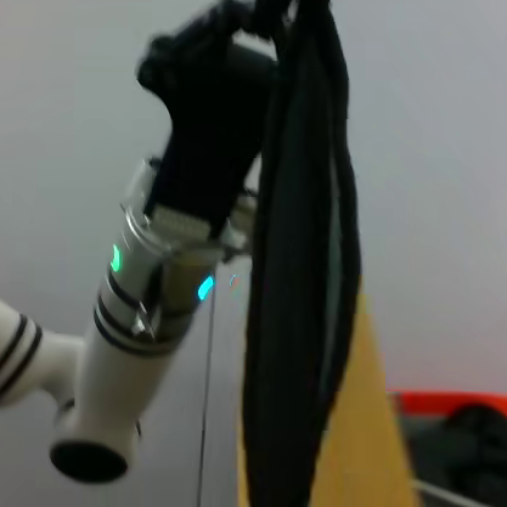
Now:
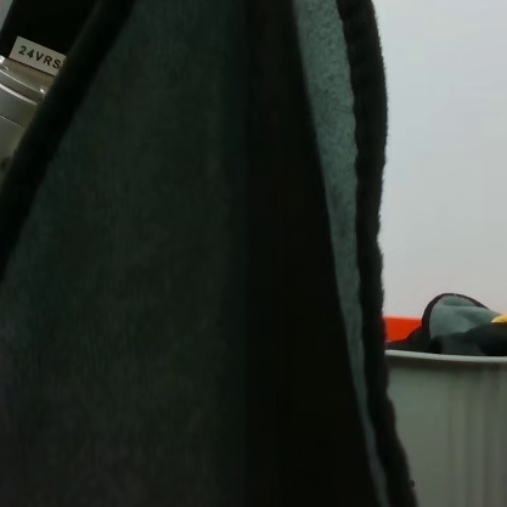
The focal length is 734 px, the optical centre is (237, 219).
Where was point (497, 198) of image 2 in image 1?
out of view
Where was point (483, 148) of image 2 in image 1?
out of view
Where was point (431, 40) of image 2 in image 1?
out of view
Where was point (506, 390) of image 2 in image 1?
out of view
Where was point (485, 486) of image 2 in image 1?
out of view
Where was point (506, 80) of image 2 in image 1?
out of view
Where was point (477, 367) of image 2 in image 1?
out of view
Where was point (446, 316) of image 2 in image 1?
out of view
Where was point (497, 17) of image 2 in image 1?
out of view
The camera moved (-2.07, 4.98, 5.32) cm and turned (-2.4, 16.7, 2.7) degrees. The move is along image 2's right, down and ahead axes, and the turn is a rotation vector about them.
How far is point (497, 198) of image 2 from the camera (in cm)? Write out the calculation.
Same point in image 1: out of view, so can't triangulate
Depth ≈ 70.9 cm
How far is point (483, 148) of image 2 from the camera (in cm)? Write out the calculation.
Same point in image 1: out of view, so can't triangulate
Depth ≈ 72.9 cm
